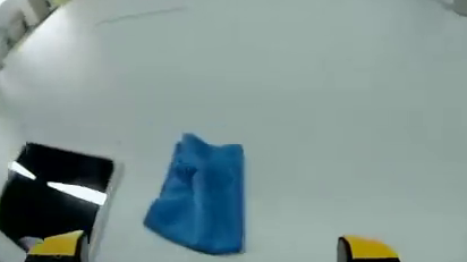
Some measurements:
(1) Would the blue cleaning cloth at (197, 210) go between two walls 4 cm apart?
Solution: no
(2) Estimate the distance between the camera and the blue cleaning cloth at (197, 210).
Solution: 21.1 cm
